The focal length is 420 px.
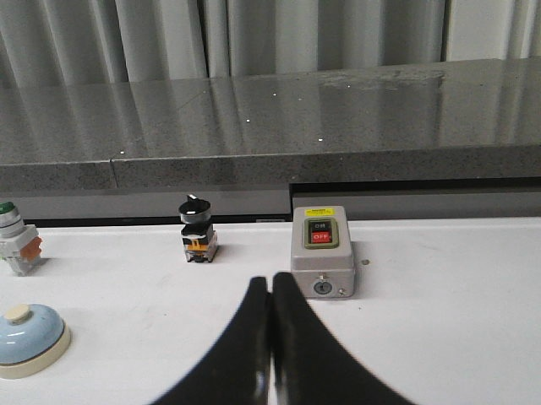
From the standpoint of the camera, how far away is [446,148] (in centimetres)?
46.7

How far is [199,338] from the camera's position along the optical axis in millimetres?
365

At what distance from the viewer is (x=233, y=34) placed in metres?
1.043

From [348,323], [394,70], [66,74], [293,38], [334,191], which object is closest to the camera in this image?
[348,323]

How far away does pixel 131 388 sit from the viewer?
0.322 metres

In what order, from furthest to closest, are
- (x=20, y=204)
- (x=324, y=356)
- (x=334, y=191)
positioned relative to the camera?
1. (x=20, y=204)
2. (x=334, y=191)
3. (x=324, y=356)

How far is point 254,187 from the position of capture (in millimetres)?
527

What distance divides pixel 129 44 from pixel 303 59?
45.1 centimetres

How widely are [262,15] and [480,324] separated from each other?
924mm

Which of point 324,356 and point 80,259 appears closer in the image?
point 324,356

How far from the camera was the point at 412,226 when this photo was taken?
0.505m

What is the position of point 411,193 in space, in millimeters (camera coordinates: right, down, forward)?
(177, 1, 514)

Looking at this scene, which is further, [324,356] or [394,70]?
[394,70]

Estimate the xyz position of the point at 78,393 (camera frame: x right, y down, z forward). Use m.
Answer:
(-0.145, 0.154, 0.321)

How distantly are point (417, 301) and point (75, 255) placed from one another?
389mm

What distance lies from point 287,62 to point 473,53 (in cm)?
45.5

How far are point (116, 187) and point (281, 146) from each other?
0.217 metres

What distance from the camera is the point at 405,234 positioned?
1.610 ft

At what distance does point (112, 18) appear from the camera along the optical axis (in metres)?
1.082

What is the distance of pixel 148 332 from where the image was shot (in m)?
0.377

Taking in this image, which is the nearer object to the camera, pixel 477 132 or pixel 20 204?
pixel 477 132

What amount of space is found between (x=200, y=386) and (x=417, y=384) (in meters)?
0.290

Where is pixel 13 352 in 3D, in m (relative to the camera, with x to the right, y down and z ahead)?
(-0.202, 0.127, 0.333)
